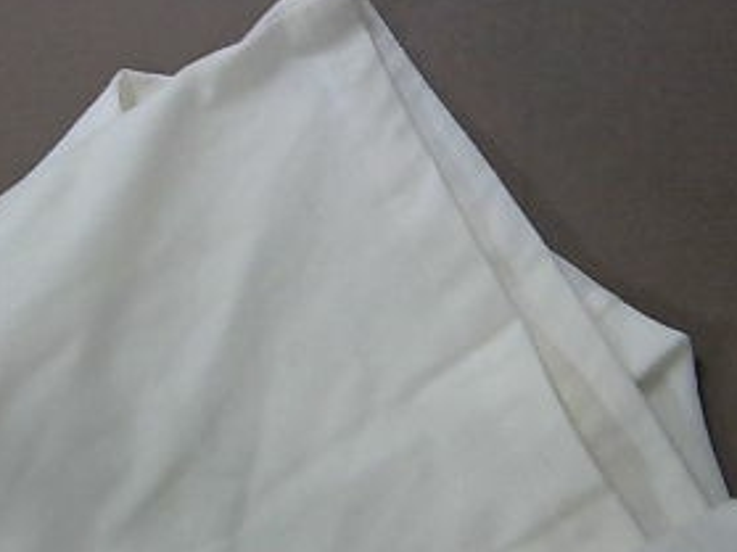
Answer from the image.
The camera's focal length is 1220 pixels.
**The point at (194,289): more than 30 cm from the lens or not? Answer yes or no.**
yes

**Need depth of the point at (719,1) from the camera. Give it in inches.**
13.9 in

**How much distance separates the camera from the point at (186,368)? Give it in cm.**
38.4 cm

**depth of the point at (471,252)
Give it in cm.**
36.2 cm

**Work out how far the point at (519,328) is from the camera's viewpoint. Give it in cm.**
35.5 cm

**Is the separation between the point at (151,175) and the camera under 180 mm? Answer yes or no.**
no

